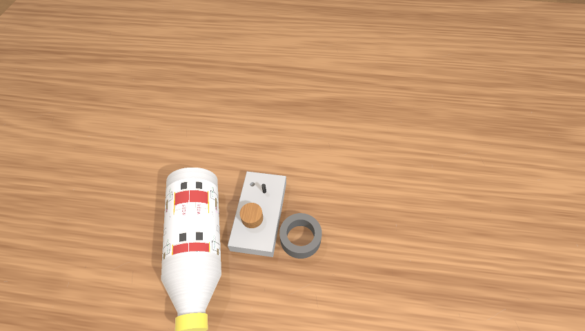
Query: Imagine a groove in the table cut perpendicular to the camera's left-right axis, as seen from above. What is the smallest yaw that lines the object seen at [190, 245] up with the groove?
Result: Roughly 8 degrees
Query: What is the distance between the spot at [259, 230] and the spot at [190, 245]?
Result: Roughly 8.1 centimetres
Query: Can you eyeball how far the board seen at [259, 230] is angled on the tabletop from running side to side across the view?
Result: Roughly 82 degrees
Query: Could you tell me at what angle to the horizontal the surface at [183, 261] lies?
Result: Roughly 2 degrees
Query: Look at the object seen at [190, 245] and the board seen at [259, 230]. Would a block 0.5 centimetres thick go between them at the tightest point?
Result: Yep
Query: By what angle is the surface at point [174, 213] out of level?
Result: Roughly 25 degrees
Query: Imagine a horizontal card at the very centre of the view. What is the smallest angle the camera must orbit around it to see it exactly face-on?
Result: Roughly 33 degrees
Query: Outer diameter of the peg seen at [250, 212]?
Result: Roughly 2.5 centimetres
